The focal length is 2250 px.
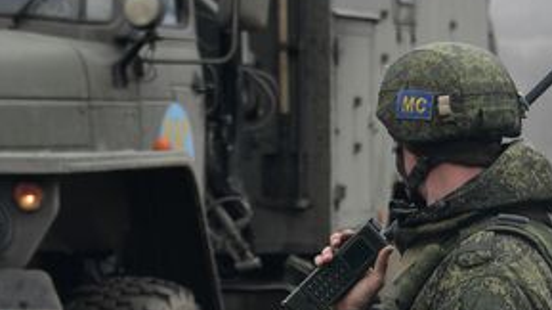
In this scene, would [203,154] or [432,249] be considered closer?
[432,249]

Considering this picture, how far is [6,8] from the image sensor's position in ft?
26.6

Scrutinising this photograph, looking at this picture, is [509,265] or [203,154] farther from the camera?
[203,154]

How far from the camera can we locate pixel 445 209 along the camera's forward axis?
4.07m

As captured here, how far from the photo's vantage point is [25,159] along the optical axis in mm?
7068

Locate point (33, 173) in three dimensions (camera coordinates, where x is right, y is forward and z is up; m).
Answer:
(-0.76, 7.08, -0.06)

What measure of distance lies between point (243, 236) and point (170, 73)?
1.13 m

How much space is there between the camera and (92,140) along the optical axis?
26.3ft

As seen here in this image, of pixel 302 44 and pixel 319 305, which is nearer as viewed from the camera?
pixel 319 305

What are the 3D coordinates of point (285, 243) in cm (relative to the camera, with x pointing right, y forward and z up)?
(4, 952, -38)

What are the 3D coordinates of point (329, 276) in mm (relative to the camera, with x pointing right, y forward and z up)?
(101, 4238, -228)

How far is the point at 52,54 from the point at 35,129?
318mm

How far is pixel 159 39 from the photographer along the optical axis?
8338 mm

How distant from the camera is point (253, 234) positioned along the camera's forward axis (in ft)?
31.3

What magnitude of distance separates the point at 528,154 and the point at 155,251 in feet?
13.9

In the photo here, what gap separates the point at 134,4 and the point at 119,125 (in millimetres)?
478

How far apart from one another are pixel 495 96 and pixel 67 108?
3.93 meters

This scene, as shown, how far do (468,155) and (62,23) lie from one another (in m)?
4.25

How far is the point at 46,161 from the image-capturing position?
7089 mm

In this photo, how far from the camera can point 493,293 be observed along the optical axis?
3838 mm

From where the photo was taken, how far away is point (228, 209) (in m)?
9.43
